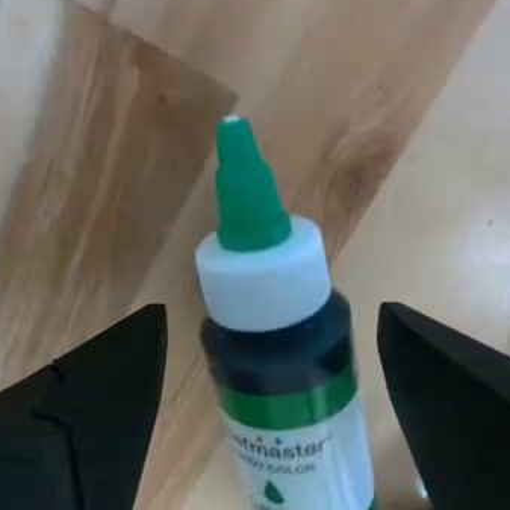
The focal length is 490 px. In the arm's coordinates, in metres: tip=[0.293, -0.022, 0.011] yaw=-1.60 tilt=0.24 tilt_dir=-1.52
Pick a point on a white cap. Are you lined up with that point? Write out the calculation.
White cap: pixel (267, 289)
Going straight down, the gripper lands at: (276, 327)
Gap right in the picture ~ -0.005 m
Gap up in the picture ~ 0.014 m
Picture right, in the arm's axes = (cos(yaw), sin(yaw)) = (cos(-1.60), sin(-1.60)) = (-0.029, -1.000)
Picture up, in the arm's axes = (-sin(yaw), cos(yaw)) = (1.000, -0.029)
Move = gap right * picture right + gap up * picture up = -0.005 * (-0.029, -1.000) + 0.014 * (1.000, -0.029) = (0.014, 0.005) m
Goal = tip + move = (0.293, -0.022) + (0.014, 0.005) = (0.307, -0.017) m
Length of the move = sqrt(0.014**2 + 0.005**2) = 0.015 m
Lined up (within 0.02 m)? 0.015 < 0.02, so yes
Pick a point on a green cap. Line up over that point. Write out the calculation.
Green cap: pixel (253, 217)
Going straight down, the gripper lands at: (276, 327)
Gap right in the picture ~ -0.007 m
Gap up in the picture ~ 0.028 m
Picture right, in the arm's axes = (cos(yaw), sin(yaw)) = (cos(-1.60), sin(-1.60)) = (-0.029, -1.000)
Picture up, in the arm's axes = (-sin(yaw), cos(yaw)) = (1.000, -0.029)
Move = gap right * picture right + gap up * picture up = -0.007 * (-0.029, -1.000) + 0.028 * (1.000, -0.029) = (0.028, 0.006) m
Goal = tip + move = (0.293, -0.022) + (0.028, 0.006) = (0.321, -0.016) m
Length of the move = sqrt(0.028**2 + 0.006**2) = 0.029 m
Already lined up (within 0.02 m)? 0.029 >= 0.02, so no
